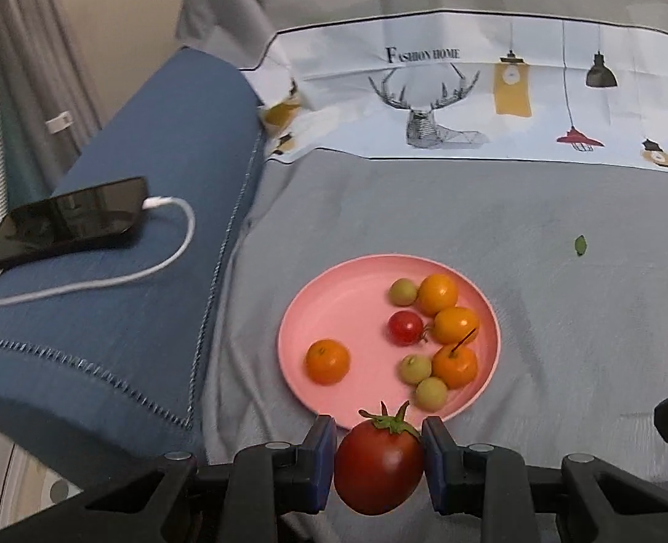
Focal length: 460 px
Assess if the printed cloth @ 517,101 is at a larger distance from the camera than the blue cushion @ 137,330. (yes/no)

Yes

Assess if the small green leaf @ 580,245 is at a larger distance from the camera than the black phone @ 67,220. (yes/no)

Yes

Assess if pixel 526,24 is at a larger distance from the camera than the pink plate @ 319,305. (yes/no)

Yes

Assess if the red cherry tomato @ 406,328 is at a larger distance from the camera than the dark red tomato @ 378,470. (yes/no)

Yes

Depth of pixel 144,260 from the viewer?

34.4 cm

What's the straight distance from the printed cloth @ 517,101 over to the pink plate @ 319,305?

50.9 cm

